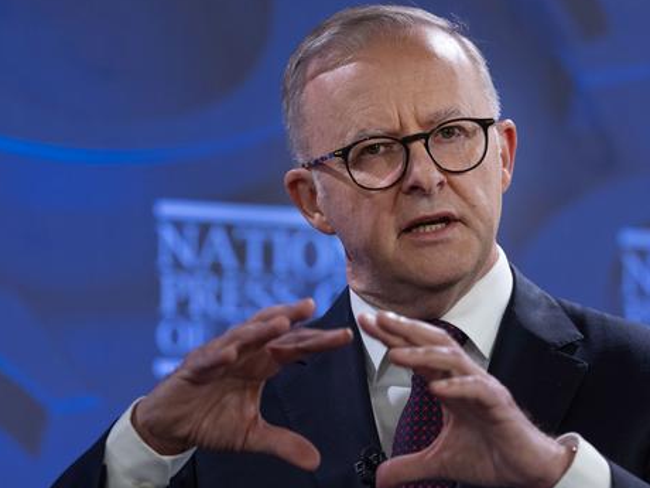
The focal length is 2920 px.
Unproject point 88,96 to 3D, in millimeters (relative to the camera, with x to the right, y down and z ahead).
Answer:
(-600, -373, 7408)

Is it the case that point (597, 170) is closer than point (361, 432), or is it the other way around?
point (361, 432)

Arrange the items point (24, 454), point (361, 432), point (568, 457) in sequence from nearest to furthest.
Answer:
point (568, 457), point (361, 432), point (24, 454)

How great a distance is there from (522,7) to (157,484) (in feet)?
12.4

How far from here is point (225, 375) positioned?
4.05 m

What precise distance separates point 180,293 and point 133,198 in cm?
28

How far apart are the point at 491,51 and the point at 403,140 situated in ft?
10.8

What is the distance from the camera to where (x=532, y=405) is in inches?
179

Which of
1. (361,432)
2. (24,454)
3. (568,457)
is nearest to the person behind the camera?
(568,457)

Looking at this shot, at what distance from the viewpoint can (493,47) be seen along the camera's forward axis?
7956 millimetres

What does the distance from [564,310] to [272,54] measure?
2.84m

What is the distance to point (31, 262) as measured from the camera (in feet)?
23.4

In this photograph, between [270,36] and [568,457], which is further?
[270,36]

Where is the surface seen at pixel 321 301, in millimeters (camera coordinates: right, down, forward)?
(-9, 146, 7376)

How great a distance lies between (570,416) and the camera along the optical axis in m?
4.54

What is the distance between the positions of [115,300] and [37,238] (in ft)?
0.80

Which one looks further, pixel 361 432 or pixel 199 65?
pixel 199 65

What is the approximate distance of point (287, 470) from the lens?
15.3 ft

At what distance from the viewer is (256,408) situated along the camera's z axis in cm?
411

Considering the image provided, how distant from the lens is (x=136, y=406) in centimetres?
432

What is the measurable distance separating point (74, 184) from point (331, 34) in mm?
2368

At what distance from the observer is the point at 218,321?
7.25 metres

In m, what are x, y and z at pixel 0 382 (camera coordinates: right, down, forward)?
(-0.78, 0.33, 7.00)
